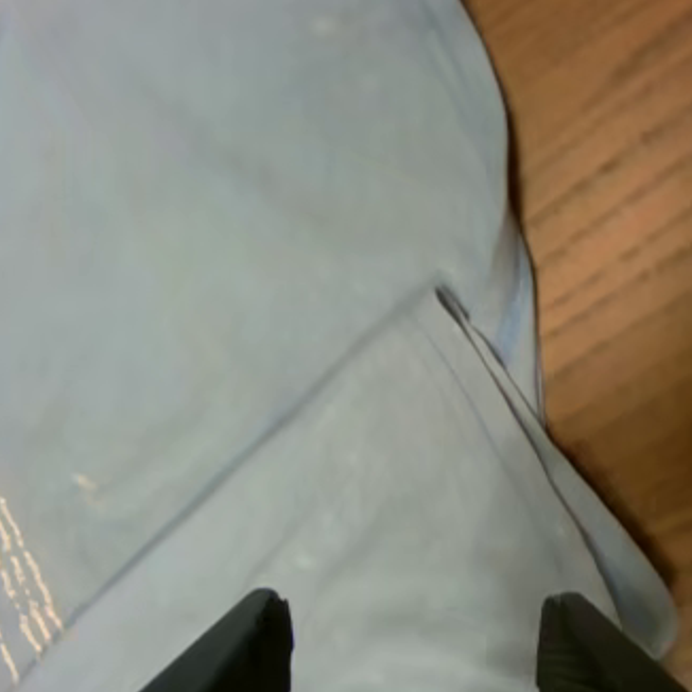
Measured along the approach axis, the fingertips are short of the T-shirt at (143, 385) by 0.152 metres.
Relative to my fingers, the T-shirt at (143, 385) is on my left.
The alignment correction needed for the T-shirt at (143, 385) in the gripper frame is 0.098 metres to the left and 0.035 metres down.
